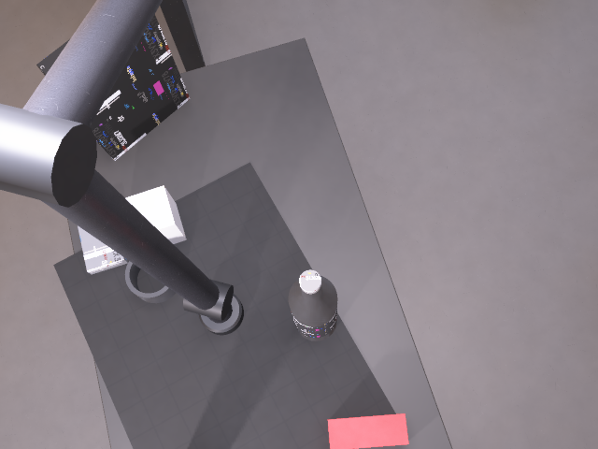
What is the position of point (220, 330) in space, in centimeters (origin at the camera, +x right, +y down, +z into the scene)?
(-13.9, 18.7, 111.9)

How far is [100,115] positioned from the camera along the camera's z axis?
1140mm

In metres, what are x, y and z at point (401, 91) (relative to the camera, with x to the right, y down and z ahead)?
(0.360, -0.469, 2.235)

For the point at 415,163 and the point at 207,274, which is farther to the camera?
the point at 415,163

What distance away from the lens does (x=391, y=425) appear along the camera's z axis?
3.360 feet

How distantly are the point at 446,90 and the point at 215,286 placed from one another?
4.969 ft

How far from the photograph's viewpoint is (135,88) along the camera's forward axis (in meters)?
1.157

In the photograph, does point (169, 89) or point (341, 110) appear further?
point (341, 110)

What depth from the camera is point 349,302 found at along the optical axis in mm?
1160

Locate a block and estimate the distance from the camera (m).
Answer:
[368,431], 1.023 m

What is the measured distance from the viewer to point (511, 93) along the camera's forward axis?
2211 mm

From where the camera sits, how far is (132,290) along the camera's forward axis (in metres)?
1.137

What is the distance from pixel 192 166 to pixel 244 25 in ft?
4.128

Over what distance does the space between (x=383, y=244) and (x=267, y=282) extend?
0.942 metres

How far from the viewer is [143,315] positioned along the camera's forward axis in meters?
1.170

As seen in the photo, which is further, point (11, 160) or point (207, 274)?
point (207, 274)

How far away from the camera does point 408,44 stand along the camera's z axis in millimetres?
2295

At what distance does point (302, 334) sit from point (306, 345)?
0.031 m
